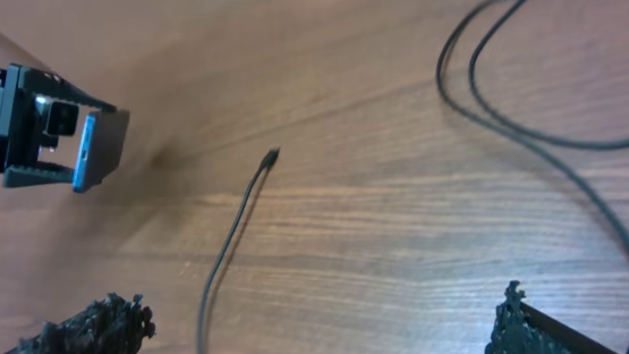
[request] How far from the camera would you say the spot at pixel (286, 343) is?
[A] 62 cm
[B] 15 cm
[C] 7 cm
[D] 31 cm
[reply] D
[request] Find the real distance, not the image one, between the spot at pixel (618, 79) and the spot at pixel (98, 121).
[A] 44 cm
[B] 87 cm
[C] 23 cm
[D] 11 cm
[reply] A
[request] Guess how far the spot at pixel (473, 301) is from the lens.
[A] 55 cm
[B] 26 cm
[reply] B
